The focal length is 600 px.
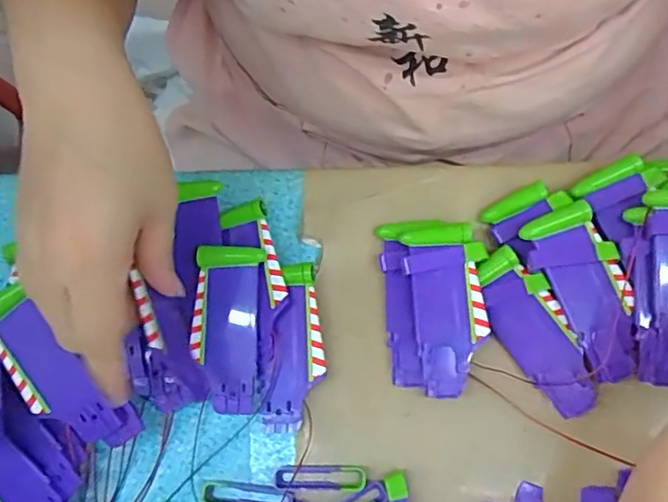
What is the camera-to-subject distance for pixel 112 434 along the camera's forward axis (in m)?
0.306

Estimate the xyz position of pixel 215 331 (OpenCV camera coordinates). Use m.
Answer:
(-0.065, 0.044, 0.325)

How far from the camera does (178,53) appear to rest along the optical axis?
51.3 cm

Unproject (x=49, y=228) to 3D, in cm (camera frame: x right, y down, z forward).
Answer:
(-11.7, -0.9, 24.3)

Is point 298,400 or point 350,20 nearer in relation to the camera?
point 350,20

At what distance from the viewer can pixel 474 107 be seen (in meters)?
0.346

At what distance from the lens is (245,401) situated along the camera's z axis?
1.049ft

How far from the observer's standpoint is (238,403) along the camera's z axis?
1.046ft

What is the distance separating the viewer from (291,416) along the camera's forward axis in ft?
1.043

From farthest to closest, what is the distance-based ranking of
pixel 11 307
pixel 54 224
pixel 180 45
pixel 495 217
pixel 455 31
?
1. pixel 180 45
2. pixel 495 217
3. pixel 11 307
4. pixel 455 31
5. pixel 54 224

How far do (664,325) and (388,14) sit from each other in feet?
0.664

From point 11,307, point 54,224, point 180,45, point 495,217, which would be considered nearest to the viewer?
point 54,224

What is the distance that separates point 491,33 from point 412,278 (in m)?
0.129

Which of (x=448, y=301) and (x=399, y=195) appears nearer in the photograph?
(x=448, y=301)

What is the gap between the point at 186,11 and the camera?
0.495 m

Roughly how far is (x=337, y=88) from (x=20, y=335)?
223 millimetres

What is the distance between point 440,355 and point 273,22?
0.192 m

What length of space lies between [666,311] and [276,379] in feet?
0.664

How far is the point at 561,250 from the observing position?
1.036 feet

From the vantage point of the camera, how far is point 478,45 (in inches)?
11.20

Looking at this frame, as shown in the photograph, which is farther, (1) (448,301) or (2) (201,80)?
(2) (201,80)

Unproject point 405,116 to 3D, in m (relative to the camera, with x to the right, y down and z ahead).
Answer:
(0.042, -0.079, 0.351)

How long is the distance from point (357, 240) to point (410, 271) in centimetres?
3.7
